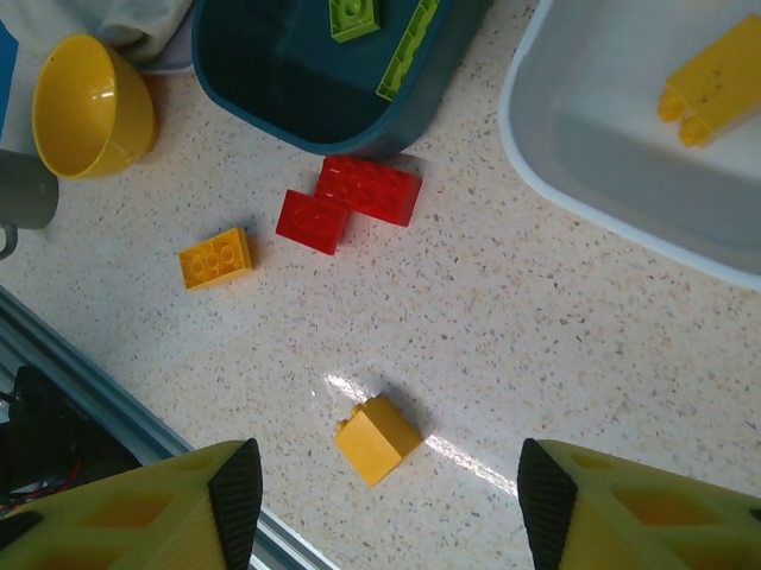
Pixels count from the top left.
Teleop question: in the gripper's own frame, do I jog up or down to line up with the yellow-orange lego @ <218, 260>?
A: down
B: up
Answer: A
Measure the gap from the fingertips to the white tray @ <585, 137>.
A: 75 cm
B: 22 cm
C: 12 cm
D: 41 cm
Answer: B
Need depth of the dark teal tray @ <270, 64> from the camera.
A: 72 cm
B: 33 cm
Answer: B
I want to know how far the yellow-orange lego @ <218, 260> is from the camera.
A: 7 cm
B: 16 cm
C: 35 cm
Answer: C
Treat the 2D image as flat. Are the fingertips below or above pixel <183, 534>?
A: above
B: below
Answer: A
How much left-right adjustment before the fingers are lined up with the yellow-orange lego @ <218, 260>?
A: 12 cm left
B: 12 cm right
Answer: A
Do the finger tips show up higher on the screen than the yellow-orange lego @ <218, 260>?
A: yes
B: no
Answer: B
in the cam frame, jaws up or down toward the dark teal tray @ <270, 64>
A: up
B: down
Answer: A
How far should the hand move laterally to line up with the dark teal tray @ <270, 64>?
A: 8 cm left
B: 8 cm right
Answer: A
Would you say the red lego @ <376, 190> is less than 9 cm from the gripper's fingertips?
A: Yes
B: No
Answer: B
